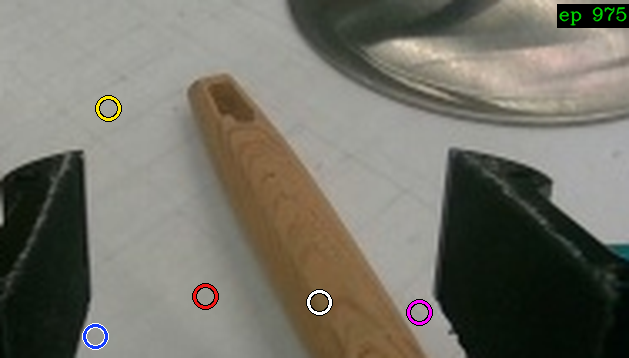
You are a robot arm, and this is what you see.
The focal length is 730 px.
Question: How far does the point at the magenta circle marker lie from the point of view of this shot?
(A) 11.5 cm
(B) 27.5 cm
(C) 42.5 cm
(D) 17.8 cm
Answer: D

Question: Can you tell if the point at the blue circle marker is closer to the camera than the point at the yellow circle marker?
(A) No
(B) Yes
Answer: B

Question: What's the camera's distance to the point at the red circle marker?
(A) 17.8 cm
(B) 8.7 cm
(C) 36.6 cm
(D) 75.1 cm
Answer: A

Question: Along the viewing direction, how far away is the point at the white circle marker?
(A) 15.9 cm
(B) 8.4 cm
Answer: A

